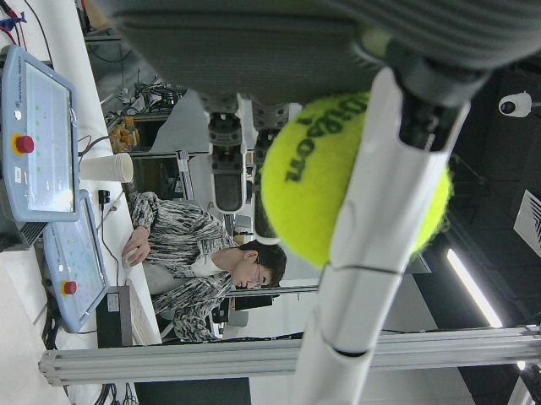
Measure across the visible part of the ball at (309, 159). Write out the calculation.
Physical size: about 4.7 cm
Edges: (287, 246), (326, 98)
Apparent size = sqrt((326 - 287)^2 + (246 - 98)^2) = 153 px
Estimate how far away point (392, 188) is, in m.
0.088
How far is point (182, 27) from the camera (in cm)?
8.7
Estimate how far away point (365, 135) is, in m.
0.090
